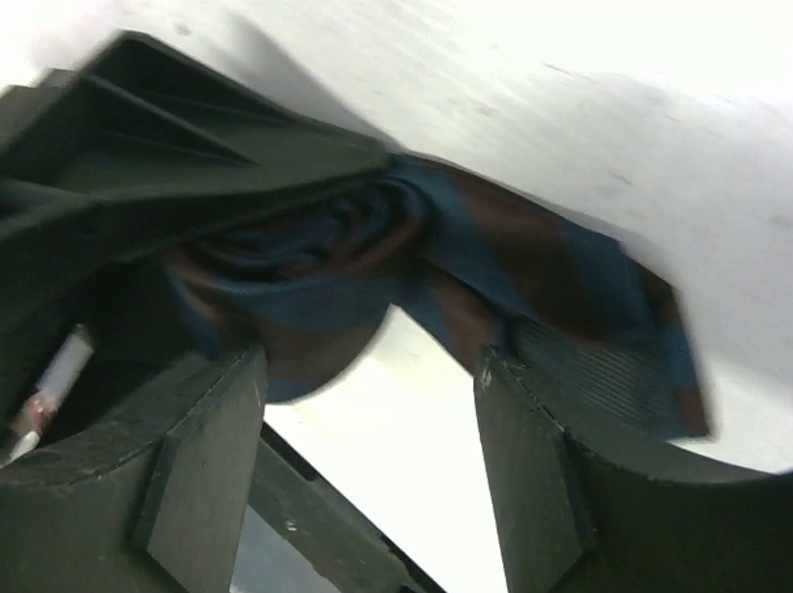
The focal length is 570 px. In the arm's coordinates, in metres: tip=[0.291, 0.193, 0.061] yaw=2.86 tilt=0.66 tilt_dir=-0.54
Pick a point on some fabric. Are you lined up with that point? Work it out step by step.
Fabric: pixel (435, 245)
Going straight down, the gripper lands at: (452, 273)
Error right in the picture ≈ -0.006 m
Error up in the picture ≈ 0.008 m
Picture right, in the arm's axes = (cos(yaw), sin(yaw)) = (cos(2.86), sin(2.86)) = (-0.961, 0.278)
Picture up, in the arm's axes = (-sin(yaw), cos(yaw)) = (-0.278, -0.961)
Move = error right × picture right + error up × picture up = -0.006 × (-0.961, 0.278) + 0.008 × (-0.278, -0.961) = (0.004, -0.009) m
New position = tip + move = (0.291, 0.193) + (0.004, -0.009) = (0.295, 0.184) m
Distance to move = √(0.004² + (-0.009)²) = 0.010 m
Lined up (within 0.02 m)? 0.010 < 0.02, so yes
